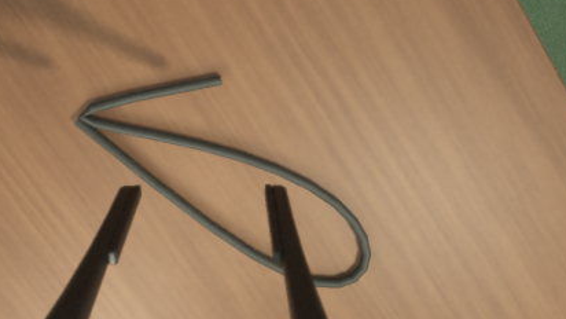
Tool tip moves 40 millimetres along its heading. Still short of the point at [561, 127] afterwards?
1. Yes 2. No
1
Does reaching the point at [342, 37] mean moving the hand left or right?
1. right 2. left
1
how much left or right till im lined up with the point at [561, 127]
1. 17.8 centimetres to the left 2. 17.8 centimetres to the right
2
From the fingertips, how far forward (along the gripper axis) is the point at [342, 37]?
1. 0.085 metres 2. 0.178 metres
1
